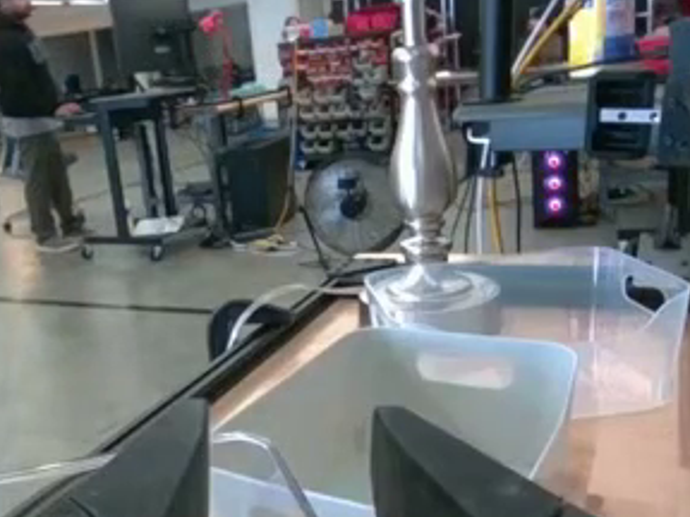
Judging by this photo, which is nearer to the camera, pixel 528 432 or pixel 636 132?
pixel 528 432

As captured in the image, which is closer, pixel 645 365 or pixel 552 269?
pixel 645 365

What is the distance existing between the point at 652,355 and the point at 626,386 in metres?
0.047

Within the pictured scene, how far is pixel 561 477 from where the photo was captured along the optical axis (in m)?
0.434

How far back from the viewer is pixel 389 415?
0.104m

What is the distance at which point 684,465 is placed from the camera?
44.7 cm

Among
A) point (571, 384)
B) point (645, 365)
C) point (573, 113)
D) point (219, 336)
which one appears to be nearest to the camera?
point (571, 384)

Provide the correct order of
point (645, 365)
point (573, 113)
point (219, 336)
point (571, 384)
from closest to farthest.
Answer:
1. point (571, 384)
2. point (645, 365)
3. point (219, 336)
4. point (573, 113)

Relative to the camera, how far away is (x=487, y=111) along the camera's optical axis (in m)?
0.888

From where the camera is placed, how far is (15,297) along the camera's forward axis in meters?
4.079

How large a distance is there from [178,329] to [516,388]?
10.279ft

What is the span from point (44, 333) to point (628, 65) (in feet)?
11.095

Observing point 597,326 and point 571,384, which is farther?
point 597,326

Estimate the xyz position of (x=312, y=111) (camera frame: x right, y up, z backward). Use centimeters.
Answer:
(-11.5, 46.9, -253.0)

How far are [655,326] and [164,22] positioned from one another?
3.855 metres

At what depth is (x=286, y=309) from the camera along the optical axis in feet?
2.316

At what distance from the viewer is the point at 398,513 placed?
0.093 m

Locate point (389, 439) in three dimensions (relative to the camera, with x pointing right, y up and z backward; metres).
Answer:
(0.005, -0.022, -0.097)

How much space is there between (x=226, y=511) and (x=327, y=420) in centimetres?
13.8

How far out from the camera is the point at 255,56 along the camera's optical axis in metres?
4.953

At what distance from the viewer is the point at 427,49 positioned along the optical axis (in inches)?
25.51

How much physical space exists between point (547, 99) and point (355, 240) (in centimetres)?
124.7

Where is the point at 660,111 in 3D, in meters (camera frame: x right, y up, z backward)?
(0.206, 0.097, -0.564)
